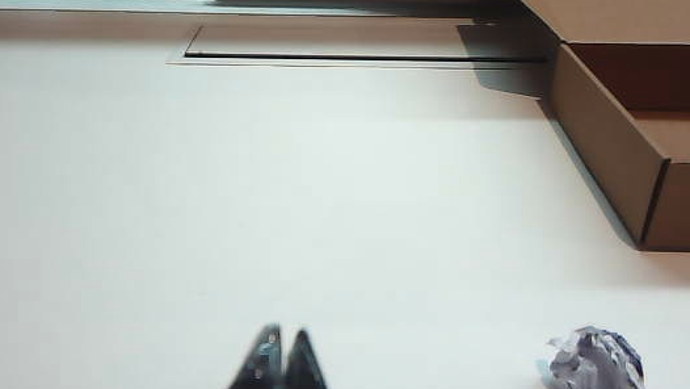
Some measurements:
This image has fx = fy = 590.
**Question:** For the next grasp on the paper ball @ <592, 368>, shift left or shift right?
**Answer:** right

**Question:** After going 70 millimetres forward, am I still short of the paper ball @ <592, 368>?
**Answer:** yes

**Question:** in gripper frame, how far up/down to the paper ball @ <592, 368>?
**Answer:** down 143 millimetres

